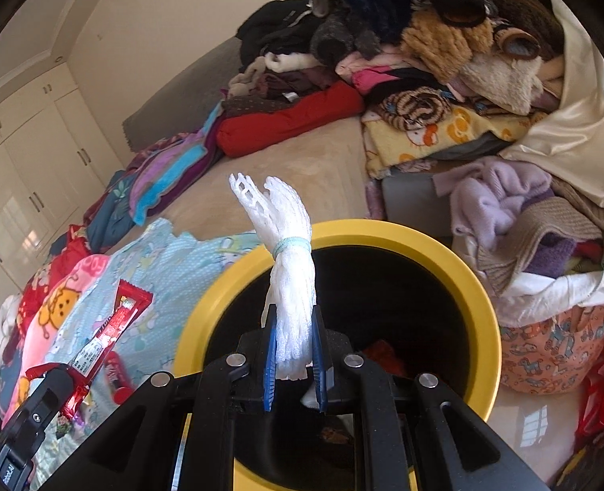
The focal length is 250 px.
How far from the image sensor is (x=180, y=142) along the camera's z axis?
2.783 feet

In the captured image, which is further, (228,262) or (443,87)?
(443,87)

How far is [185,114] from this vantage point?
56.93 inches

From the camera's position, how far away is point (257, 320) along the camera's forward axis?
0.876 ft

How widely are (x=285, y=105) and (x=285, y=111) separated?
0.055m

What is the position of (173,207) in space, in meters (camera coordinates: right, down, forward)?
(-0.413, -0.124, 0.711)

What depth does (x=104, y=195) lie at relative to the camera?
1124 millimetres

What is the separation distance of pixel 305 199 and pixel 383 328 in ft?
0.912

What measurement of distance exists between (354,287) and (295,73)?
80.5 centimetres

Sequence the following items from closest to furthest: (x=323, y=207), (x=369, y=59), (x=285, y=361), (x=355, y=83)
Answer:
(x=285, y=361) → (x=323, y=207) → (x=369, y=59) → (x=355, y=83)

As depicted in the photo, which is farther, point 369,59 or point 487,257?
point 369,59

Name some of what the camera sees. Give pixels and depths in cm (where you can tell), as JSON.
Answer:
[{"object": "bin", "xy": [433, 252], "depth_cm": 19.8}, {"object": "orange patterned bag", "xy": [552, 350]}]

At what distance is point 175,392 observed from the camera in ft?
0.201

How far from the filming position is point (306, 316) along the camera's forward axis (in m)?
0.104

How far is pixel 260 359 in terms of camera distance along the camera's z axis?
0.079 metres

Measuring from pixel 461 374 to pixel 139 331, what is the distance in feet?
1.348

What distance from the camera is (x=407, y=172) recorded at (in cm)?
69.4

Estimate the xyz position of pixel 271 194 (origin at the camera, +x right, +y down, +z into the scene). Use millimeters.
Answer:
(-20, -34, 159)
